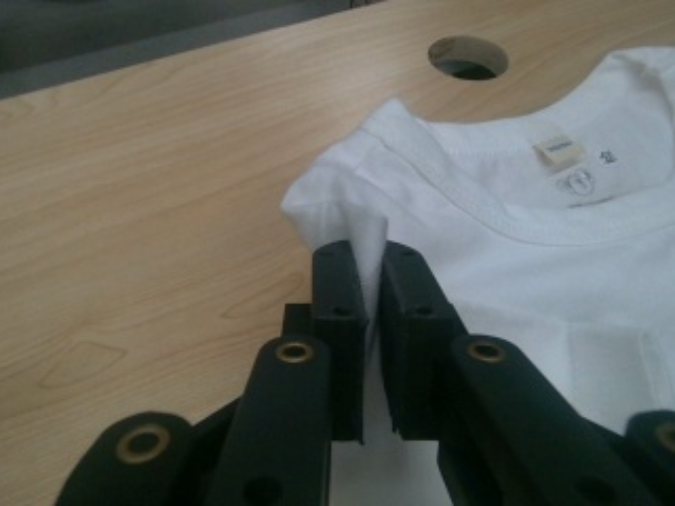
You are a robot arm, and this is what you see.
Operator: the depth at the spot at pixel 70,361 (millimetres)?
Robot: That's 165 millimetres.
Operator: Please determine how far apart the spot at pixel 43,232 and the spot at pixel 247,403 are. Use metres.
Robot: Close to 0.186 metres.
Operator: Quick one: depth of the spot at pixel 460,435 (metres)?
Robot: Somewhere near 0.070 metres.
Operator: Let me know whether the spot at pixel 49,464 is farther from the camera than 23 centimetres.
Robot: no
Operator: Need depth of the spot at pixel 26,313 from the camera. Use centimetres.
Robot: The camera is 17.6 centimetres from the spot at pixel 26,313.
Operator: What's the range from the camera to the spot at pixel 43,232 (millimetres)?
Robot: Somewhere near 199 millimetres.
